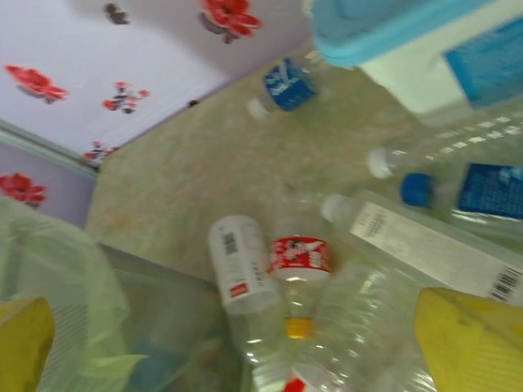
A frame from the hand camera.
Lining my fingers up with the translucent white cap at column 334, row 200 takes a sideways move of 11.0 cm to the right.
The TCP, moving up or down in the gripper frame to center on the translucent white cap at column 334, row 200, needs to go 11.7 cm down.
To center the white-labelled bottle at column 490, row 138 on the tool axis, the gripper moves 23.0 cm to the right and 3.7 cm down.
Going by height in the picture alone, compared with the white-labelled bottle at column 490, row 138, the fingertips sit lower.
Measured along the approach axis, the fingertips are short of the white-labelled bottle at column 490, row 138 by 22.9 cm.
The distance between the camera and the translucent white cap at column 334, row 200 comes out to 37.8 cm.
